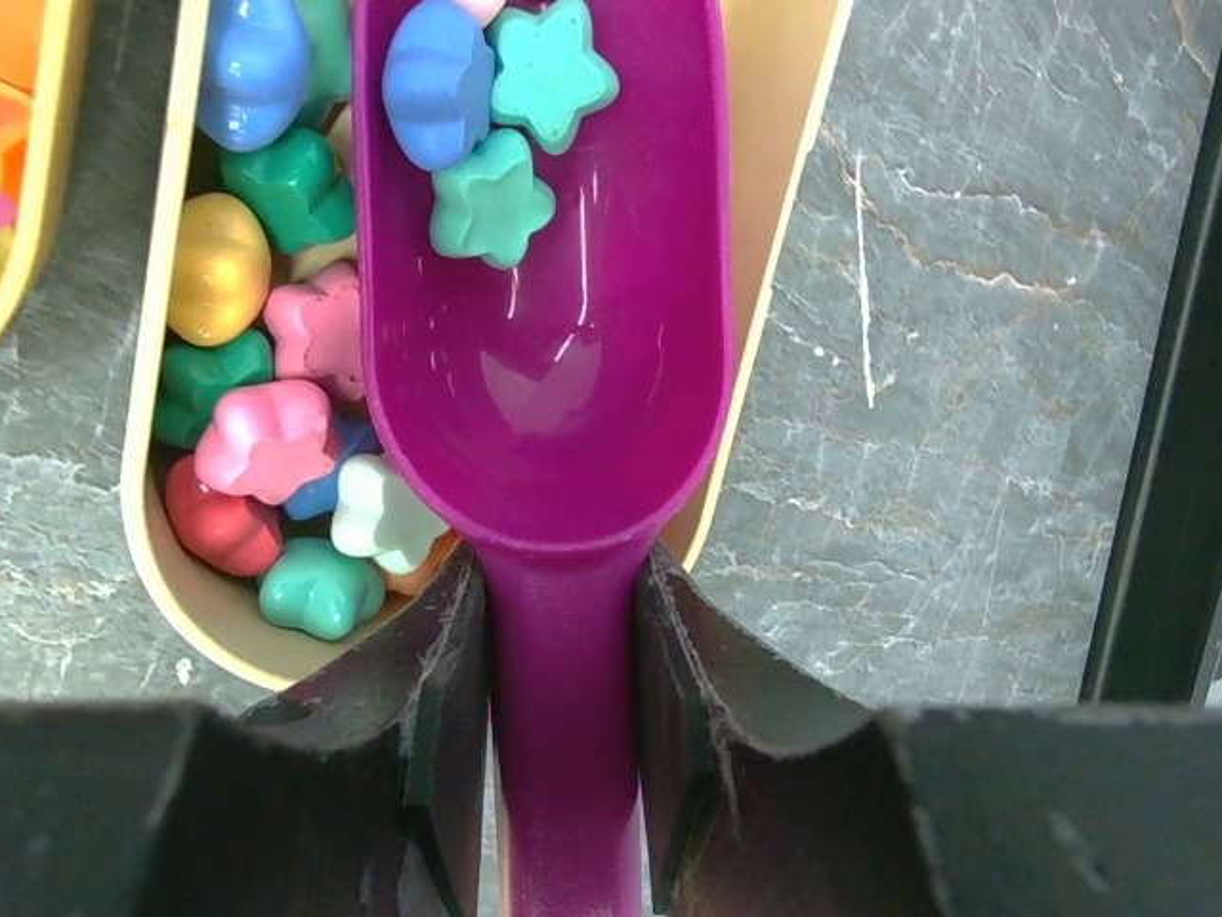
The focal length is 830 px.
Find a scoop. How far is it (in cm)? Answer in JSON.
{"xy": [547, 367], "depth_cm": 14.9}
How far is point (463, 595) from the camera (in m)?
0.112
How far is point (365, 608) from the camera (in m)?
0.152
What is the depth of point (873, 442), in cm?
23.9
